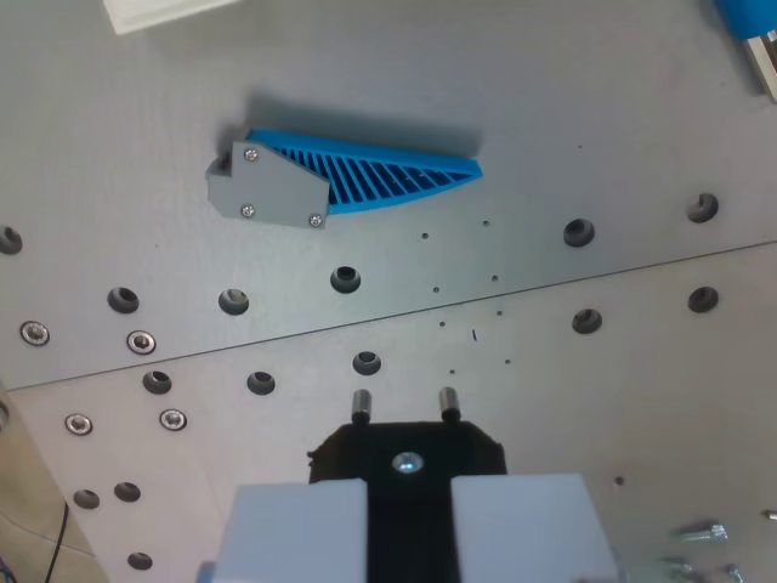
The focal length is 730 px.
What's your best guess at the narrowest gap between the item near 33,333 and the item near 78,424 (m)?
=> 0.05
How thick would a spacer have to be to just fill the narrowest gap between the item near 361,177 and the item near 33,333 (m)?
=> 0.18
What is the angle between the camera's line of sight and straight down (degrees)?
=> 27
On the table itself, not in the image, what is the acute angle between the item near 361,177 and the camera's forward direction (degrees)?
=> 80
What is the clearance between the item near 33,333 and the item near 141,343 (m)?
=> 0.05
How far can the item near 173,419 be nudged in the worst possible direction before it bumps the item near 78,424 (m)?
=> 0.04
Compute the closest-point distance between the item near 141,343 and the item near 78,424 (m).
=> 0.06
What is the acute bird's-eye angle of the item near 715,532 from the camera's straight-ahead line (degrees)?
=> 88
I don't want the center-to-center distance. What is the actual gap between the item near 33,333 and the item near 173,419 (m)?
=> 0.08
